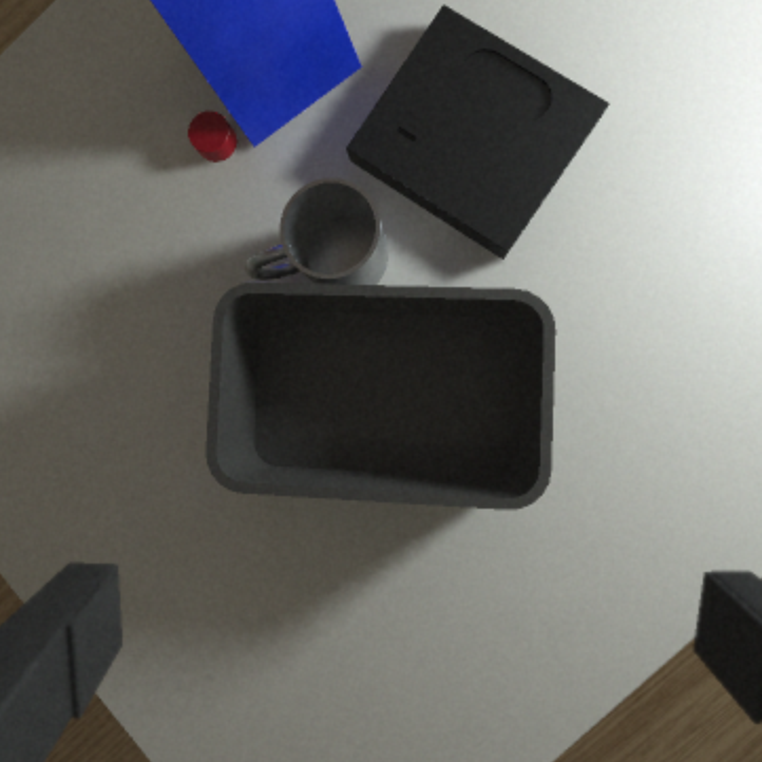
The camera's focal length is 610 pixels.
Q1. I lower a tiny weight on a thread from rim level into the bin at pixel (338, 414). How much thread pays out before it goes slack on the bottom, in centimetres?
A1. 8.6 cm

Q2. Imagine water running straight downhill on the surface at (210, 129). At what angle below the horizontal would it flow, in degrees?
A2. 0°

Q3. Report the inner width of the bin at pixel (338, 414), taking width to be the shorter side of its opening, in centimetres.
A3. 12.1 cm

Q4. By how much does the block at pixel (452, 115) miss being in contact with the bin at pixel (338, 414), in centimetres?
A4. 3.8 cm

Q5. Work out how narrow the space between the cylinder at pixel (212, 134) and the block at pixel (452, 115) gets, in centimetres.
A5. 9.5 cm

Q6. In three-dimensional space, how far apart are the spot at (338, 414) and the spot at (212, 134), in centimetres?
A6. 24.1 cm

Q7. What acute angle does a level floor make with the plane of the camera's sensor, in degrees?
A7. 5°

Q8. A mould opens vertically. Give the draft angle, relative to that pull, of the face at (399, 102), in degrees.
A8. 90°

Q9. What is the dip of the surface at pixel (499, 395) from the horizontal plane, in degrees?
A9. 0°

